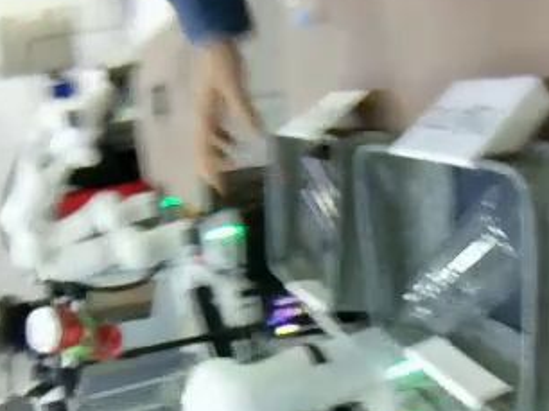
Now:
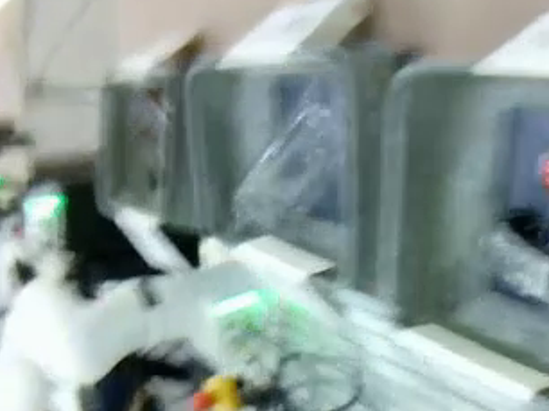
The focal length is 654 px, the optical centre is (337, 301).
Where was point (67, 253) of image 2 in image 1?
[246, 282]
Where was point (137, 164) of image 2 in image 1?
[308, 223]
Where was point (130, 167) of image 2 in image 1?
[300, 226]
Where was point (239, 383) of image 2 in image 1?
out of view
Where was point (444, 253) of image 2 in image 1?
out of view
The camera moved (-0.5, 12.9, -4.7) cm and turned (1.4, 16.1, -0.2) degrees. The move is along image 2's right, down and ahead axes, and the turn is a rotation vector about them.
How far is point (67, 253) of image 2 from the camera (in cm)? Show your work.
Same point in image 1: (246, 282)
Lens distortion: too large to triangulate
Depth by eye ~ 199.8 cm
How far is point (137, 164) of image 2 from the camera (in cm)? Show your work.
Same point in image 1: (308, 223)
Lens distortion: too large to triangulate
Depth by eye ~ 102.0 cm
